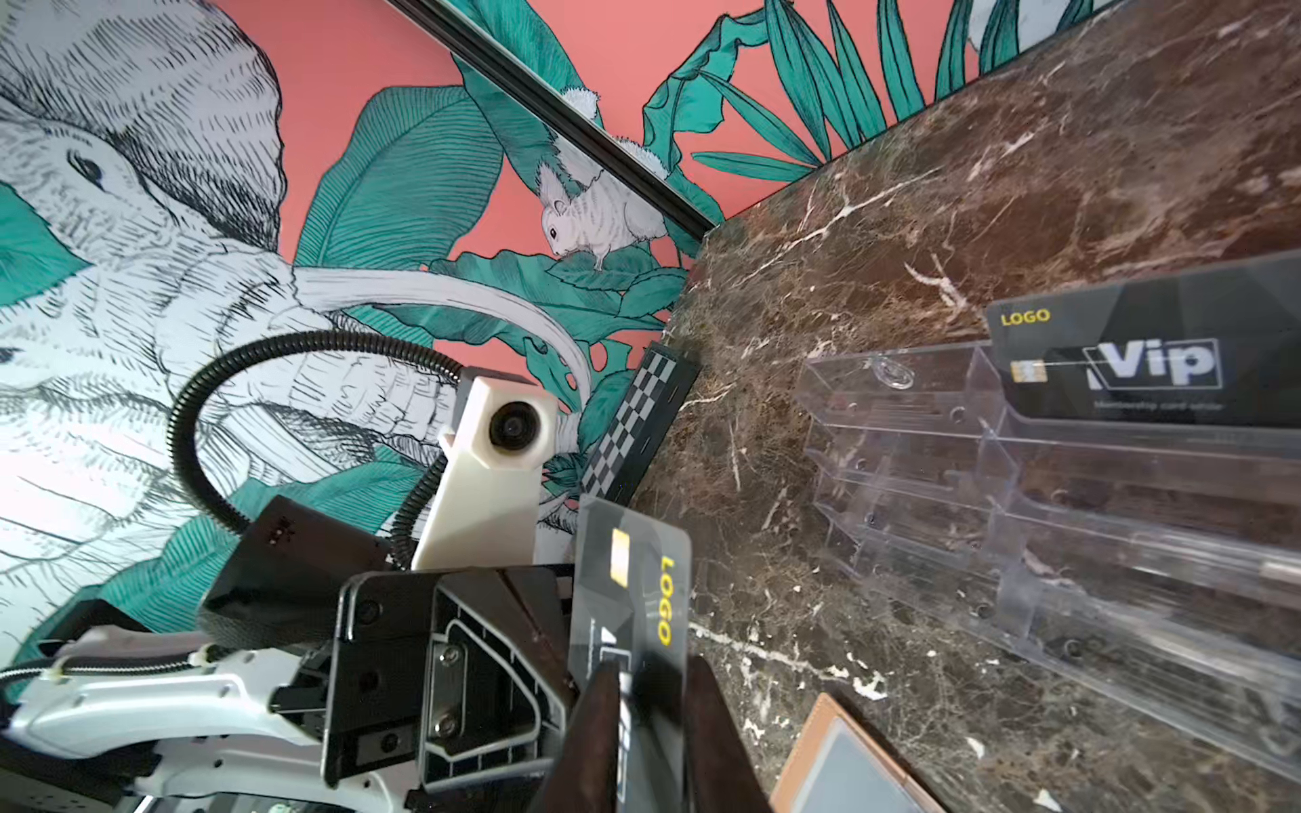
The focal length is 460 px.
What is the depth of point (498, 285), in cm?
72.9
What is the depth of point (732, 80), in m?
0.552
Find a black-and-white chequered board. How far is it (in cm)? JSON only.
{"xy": [625, 450], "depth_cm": 61.7}
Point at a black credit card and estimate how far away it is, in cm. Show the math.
Pixel: (1181, 348)
Endpoints: (1143, 280), (1143, 421)
Apparent size = 421 − 280 = 141 px
True size ≈ 4.4 cm
Depth = focal length × true size / apparent size = 460 × 4.4 / 141 = 14.4 cm
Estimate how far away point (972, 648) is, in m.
0.231
